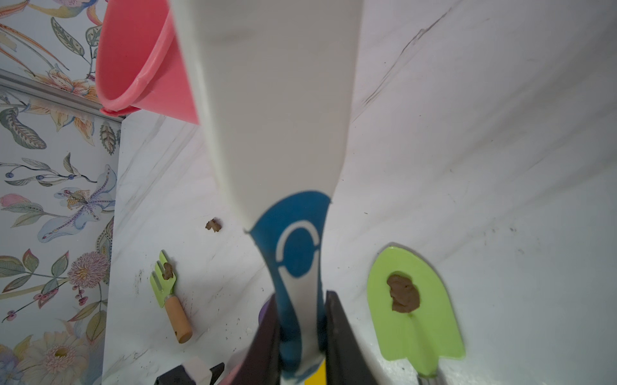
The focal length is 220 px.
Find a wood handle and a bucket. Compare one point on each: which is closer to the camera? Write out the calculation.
Wood handle: at (178, 320), depth ~ 37.2 cm
Bucket: at (142, 81), depth ~ 20.5 cm
Comparison: 20.5 < 37.2
Closer: bucket
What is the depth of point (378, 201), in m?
0.245
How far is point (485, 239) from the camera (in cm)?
19.3
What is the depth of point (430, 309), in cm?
20.4
